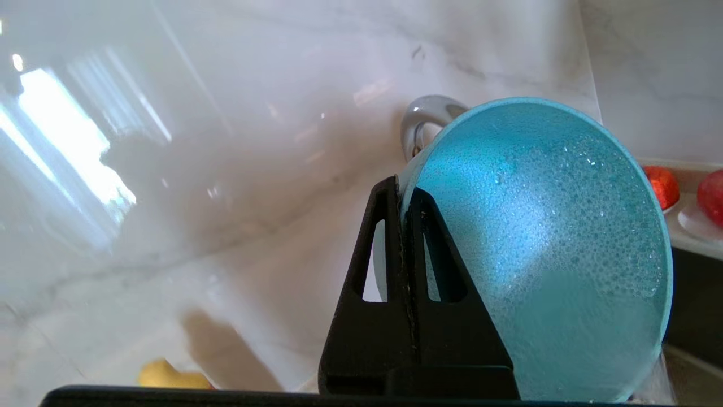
Give me the range from the camera to the surface at [692, 350]. (in mm)
543
Guess how far the surface at [699, 338] is from the lens. (in mm)
535
please estimate depth for the surface at [340, 100]
(in mm)
368
i need the depth for the surface at [679, 208]
(in mm)
503
I'd like the distance from the camera to the surface at [348, 89]. (in mm)
369
i need the depth for the surface at [697, 343]
(in mm)
537
What's the distance from my viewpoint to the surface at [687, 207] (mm)?
497
